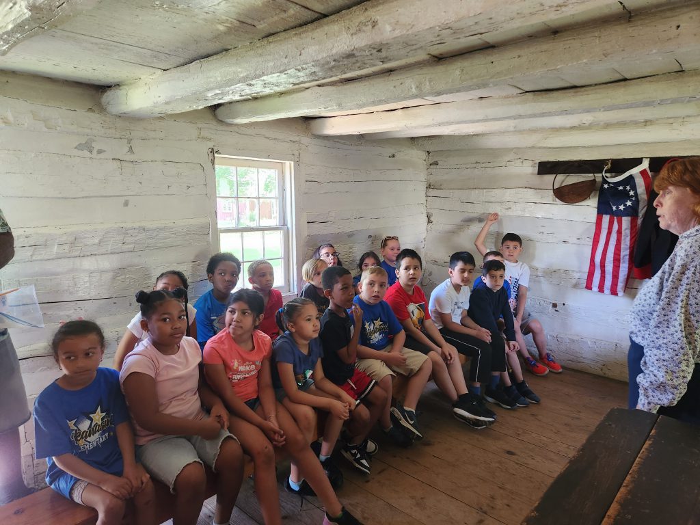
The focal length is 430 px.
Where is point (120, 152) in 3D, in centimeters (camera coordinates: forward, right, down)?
(263, -141, -68)

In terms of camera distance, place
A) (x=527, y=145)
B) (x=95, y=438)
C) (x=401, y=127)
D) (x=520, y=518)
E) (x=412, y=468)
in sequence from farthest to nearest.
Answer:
(x=527, y=145), (x=401, y=127), (x=412, y=468), (x=520, y=518), (x=95, y=438)

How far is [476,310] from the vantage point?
3.57m

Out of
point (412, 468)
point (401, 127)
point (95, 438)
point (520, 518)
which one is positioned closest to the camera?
point (95, 438)

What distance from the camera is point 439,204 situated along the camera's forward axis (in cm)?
514

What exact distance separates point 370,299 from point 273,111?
1.37m

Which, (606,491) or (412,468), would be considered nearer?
(606,491)

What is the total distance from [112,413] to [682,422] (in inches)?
82.2

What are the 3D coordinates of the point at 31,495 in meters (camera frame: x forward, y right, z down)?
(1.67, -1.25, 0.91)

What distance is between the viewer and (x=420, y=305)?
334 cm

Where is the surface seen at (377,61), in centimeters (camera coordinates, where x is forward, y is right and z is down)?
(153, 10, -72)

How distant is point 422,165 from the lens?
202 inches

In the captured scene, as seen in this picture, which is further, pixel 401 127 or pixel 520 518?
pixel 401 127

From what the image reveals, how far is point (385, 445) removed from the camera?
114 inches

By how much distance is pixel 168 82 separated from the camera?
2.11 metres

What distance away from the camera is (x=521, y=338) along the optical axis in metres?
4.21

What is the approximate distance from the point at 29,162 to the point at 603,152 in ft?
14.6

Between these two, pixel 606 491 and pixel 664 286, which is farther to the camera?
pixel 664 286

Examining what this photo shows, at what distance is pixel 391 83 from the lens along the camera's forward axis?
7.35ft

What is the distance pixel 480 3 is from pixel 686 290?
1.35 metres

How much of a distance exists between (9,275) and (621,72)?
3.38m

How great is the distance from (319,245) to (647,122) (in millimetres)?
2947

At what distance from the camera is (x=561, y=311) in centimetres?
444
